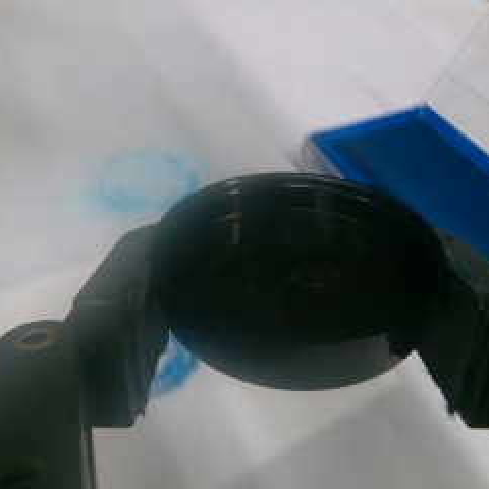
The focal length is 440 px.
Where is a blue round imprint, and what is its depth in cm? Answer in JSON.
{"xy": [147, 180], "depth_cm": 22.4}
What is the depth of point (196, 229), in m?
0.110
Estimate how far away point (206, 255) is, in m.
0.109
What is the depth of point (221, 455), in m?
0.145
